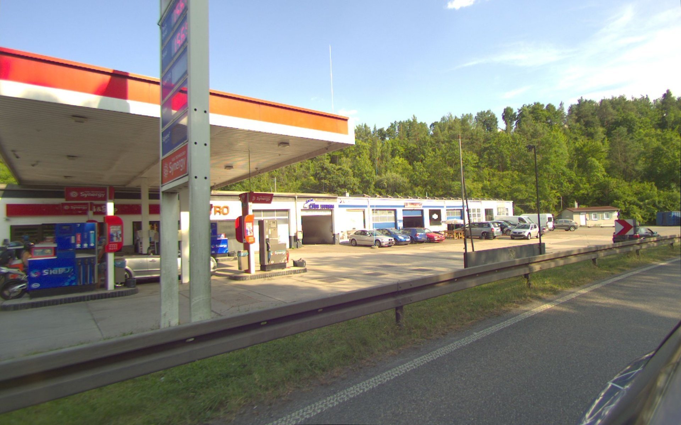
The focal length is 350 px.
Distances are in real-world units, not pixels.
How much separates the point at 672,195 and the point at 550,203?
2097 centimetres

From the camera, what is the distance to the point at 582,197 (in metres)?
79.6

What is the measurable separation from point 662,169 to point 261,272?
312 ft

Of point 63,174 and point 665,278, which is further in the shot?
point 63,174

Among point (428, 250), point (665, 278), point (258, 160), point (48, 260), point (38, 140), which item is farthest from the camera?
point (428, 250)

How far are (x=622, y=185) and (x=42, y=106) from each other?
9589cm

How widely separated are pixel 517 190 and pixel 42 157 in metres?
83.7

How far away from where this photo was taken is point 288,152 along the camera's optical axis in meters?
15.0

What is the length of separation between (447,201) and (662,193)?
198 feet

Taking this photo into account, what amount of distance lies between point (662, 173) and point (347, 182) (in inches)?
2710

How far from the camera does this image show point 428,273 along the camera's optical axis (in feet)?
43.7

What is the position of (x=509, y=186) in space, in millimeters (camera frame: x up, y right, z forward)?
(4702, 39473, 79910)

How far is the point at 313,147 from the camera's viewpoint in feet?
47.4

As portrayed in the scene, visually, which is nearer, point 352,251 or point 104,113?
point 104,113

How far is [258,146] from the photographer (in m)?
13.4

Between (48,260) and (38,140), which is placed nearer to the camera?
(48,260)

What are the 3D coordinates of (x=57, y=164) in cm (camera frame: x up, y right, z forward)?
(180, -1191, 1507)

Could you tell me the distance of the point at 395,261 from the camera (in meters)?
17.9

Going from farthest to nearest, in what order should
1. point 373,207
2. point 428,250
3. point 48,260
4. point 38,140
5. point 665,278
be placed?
point 373,207 → point 428,250 → point 38,140 → point 48,260 → point 665,278

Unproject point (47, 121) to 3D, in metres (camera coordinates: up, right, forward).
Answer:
(2.26, -7.82, 9.55)

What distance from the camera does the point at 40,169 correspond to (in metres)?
16.1

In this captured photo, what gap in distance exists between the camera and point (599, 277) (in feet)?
26.3

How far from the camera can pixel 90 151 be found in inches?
514
